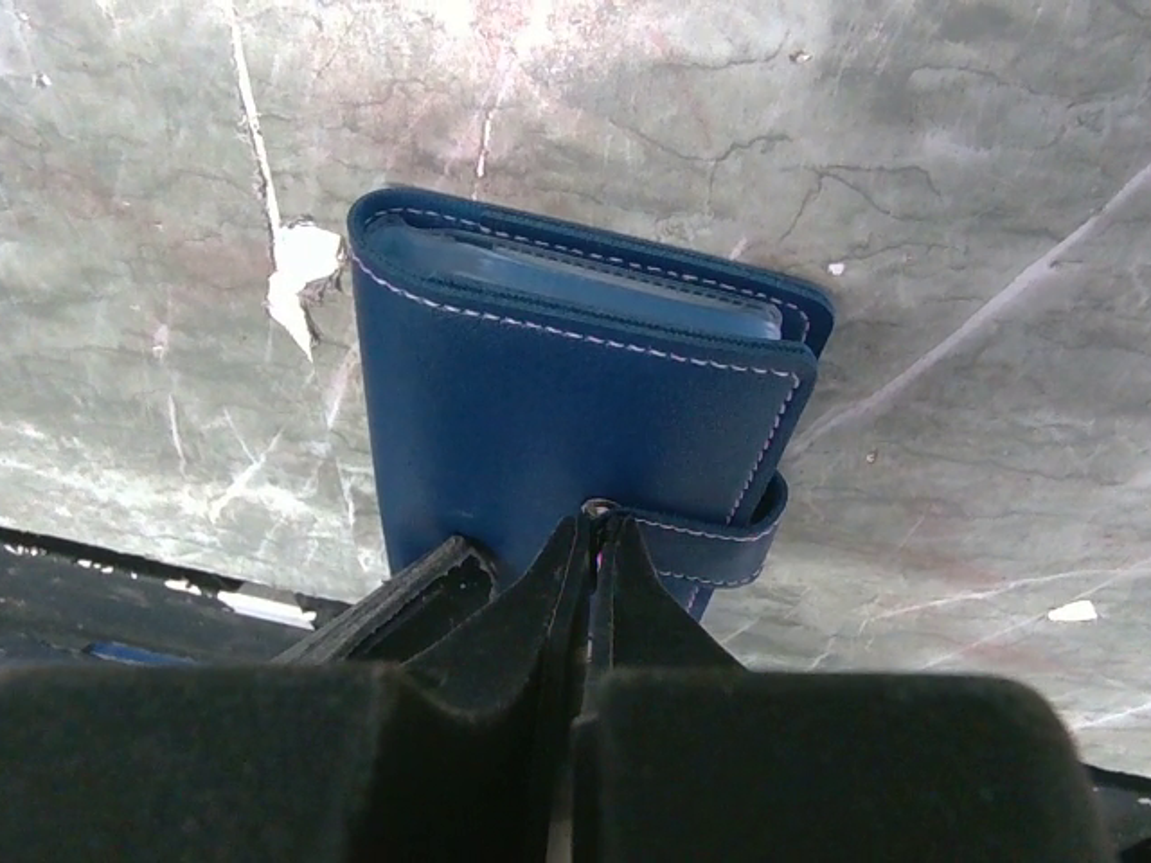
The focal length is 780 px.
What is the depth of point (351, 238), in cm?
11.5
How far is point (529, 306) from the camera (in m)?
0.12
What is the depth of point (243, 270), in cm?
14.1
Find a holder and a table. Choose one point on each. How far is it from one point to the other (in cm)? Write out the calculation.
Holder: at (571, 405), depth ≈ 12.9 cm
Table: at (67, 234), depth ≈ 14.2 cm
Difference in the image plane ≈ 9.9 cm
Depth difference = 14.2 - 12.9 = 1.3 cm
Total distance = √(difference in the image plane² + depth difference²) = √(9.9² + 1.3²) = 10.0 cm
